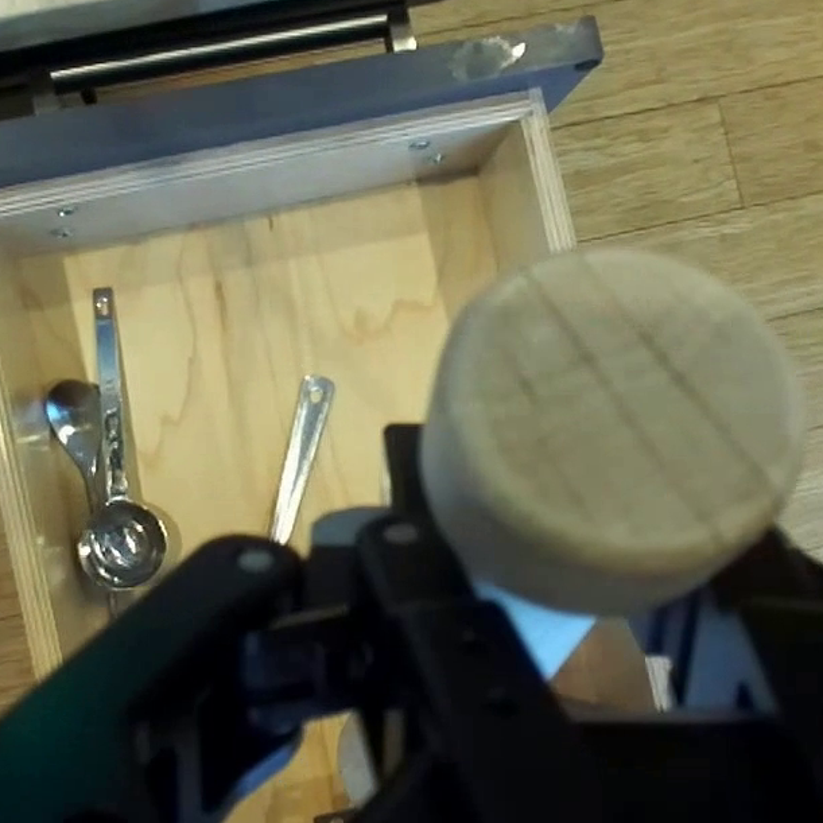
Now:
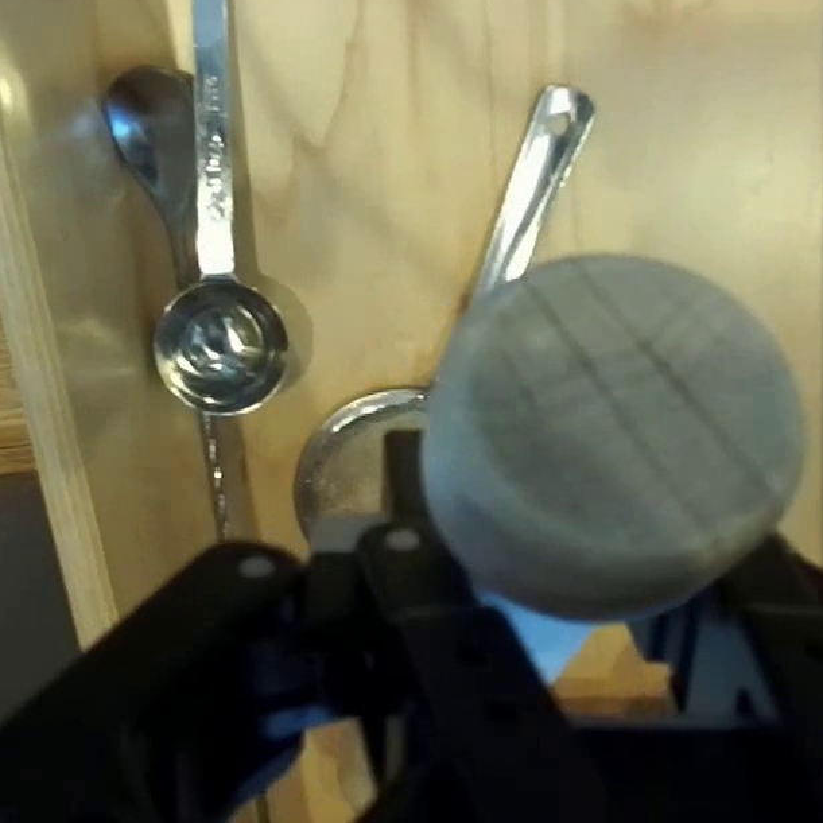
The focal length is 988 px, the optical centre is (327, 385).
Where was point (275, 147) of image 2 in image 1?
[149, 423]
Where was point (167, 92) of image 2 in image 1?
[83, 393]
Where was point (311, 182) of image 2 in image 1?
[172, 443]
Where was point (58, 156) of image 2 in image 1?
[20, 432]
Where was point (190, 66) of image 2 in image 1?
[95, 379]
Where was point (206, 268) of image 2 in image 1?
[111, 496]
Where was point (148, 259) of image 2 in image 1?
[72, 500]
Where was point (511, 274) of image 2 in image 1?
[300, 488]
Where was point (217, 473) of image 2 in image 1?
hidden
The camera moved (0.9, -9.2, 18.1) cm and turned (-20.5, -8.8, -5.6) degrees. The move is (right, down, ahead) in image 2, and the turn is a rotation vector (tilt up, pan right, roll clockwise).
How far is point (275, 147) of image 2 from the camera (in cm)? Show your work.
In image 1: (149, 423)
Lens distortion: small
Corrected for the turn = (149, 423) rotated by (20.5, 8.8, 5.6) degrees = (314, 49)
Parallax in y = 49 − 147 = -98 px
Pixels from centre = 49 − 385 = -336 px
Depth = (focal length × move down − pixels from centre × move ahead) / parallax = (988 × (-9.2) − (-336) × 18.1) / (-98) = (-9089.6 − (-6081.6)) / (-98) = -3008 / (-98) = 30.7 cm
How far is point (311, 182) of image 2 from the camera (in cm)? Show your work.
In image 1: (172, 443)
Lens distortion: small
Corrected for the turn = (172, 443) rotated by (20.5, 8.8, 5.6) degrees = (336, 73)
Parallax in y = 73 − 182 = -109 px
Pixels from centre = 73 − 385 = -312 px
Depth = (focal length × move down − pixels from centre × move ahead) / parallax = (988 × (-9.2) − (-312) × 18.1) / (-109) = (-9089.6 − (-5647.2)) / (-109) = -3442.4 / (-109) = 31.6 cm
